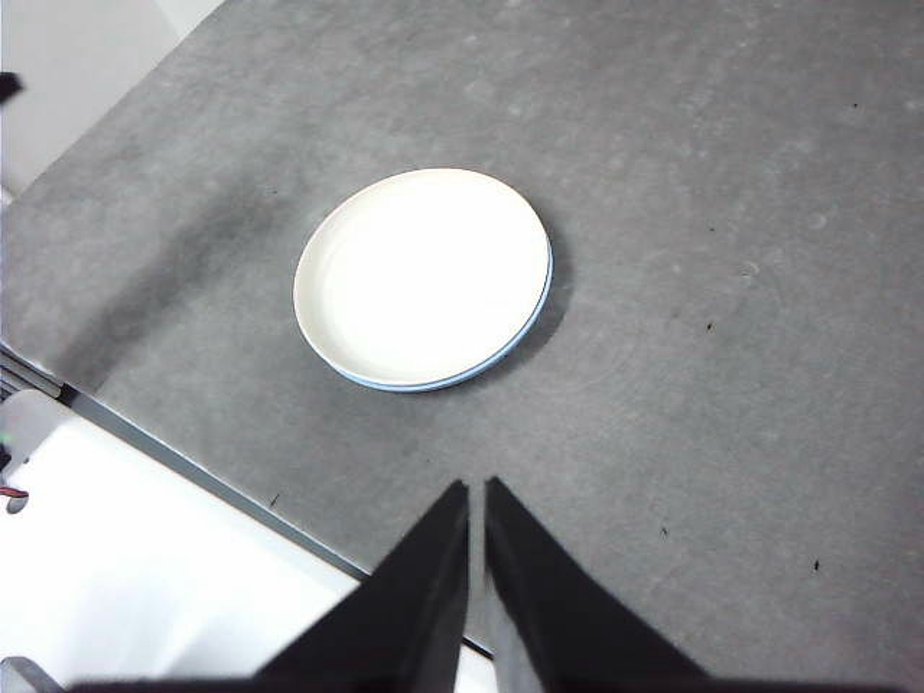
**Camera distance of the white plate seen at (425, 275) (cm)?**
52.7 cm

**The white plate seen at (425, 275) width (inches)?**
7.9 in

